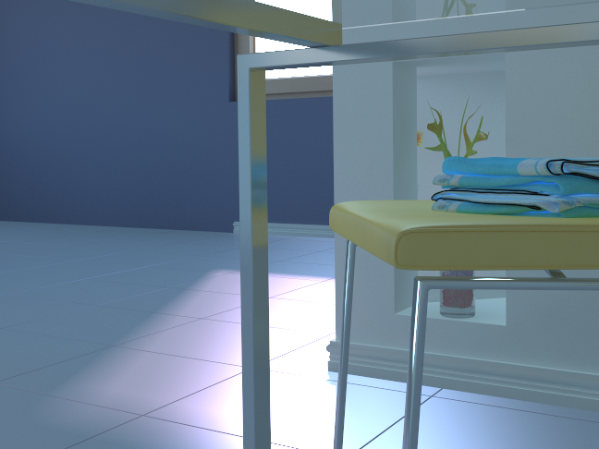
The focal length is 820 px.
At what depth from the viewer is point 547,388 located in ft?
4.89

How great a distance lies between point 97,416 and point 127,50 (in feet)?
11.9

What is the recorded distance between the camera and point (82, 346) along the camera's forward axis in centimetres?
190

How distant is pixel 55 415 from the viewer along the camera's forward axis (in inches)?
55.8

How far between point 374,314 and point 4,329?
1.02m

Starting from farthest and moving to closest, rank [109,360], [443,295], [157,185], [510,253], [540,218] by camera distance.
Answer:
1. [157,185]
2. [109,360]
3. [443,295]
4. [540,218]
5. [510,253]

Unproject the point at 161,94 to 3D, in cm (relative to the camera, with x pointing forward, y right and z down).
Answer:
(463, -79, -74)

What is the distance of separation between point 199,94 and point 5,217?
1785 millimetres

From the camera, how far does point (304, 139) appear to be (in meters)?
4.20

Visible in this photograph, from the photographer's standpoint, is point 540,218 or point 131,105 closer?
point 540,218

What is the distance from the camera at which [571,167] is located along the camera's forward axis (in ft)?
2.94

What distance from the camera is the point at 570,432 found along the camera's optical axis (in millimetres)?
1347

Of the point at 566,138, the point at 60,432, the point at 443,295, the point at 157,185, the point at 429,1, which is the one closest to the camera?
the point at 429,1

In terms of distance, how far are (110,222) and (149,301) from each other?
2.54m

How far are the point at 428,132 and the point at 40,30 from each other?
150 inches

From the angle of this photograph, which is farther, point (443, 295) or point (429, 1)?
point (443, 295)

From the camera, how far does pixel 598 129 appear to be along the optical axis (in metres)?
1.42

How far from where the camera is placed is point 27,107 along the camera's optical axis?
5.17 m

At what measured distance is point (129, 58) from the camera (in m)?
4.72

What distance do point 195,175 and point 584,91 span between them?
331 centimetres

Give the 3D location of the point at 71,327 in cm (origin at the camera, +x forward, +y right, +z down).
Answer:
(211, -59, 27)

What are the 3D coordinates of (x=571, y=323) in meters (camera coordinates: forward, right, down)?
(1.47, 0.47, 0.17)

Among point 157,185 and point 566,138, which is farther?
point 157,185
